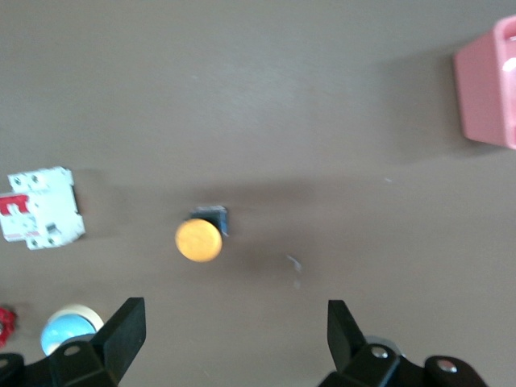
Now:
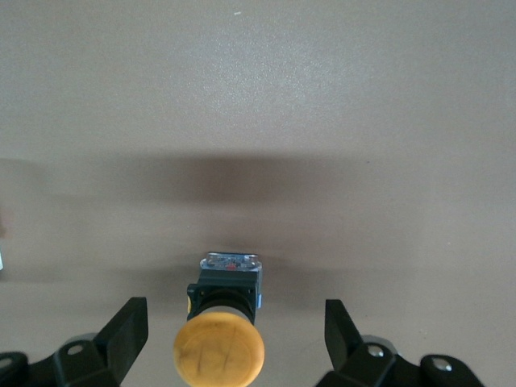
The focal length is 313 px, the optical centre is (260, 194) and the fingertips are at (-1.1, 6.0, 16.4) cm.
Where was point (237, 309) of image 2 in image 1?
[208, 222]
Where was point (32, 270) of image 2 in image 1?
[100, 231]
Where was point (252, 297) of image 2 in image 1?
[218, 221]
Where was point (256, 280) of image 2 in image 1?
[220, 214]
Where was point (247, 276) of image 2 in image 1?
[215, 213]
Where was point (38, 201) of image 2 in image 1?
[100, 190]
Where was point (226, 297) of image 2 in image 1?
[203, 219]
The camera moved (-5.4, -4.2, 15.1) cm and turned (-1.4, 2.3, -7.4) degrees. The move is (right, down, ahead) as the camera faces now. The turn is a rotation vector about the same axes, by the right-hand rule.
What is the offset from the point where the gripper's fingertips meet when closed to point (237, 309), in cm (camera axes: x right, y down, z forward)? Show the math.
Same point in image 1: (208, 222)
Lens distortion: small
Without the rotation = (208, 222) rotated by (1.4, -2.3, 7.4) degrees = (192, 207)
Disparity in y = 207 − 309 = -102 px
Pixels from centre = 207 − 194 = 13 px
Depth = (focal length × move down − pixels from centre × move ahead) ÷ disparity = (313 × (-4.2) − 13 × 15.1) ÷ (-102) = (-1314.6 − 196.3) ÷ (-102) = -1510.9 ÷ (-102) = 14.8 cm
Right of the camera = (x − centre x) × depth ÷ focal length = (237 − 260) × 14.8 ÷ 313 = -1.1 cm
Down from the camera = (y − centre y) × depth ÷ focal length = (309 − 194) × 14.8 ÷ 313 = 5.4 cm
Offset = (right, down, depth) − fingertips = (-1.1, 5.4, 14.8) − (-1.1, 6.0, 16.4) = (0.0, -0.6, -1.6) cm
Between the fingers? yes
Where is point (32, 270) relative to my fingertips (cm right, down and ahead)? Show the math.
Same point in image 1: (100, 231)
Lens distortion: small
Without the rotation = (100, 231) rotated by (1.4, -2.3, 7.4) degrees = (81, 202)
Disparity in y = 202 − 270 = -68 px
Pixels from centre = 202 − 194 = 8 px
Depth = (focal length × move down − pixels from centre × move ahead) ÷ disparity = (313 × (-4.2) − 8 × 15.1) ÷ (-68) = (-1314.6 − 120.8) ÷ (-68) = -1435.4 ÷ (-68) = 21.1 cm
Right of the camera ≈ -15.6 cm
Down from the camera ≈ 5.2 cm
Offset = (right, down, depth) − fingertips = (-15.6, 5.2, 21.1) − (-1.1, 6.0, 16.4) = (-14.5, -0.8, 4.7) cm
Between the fingers? no
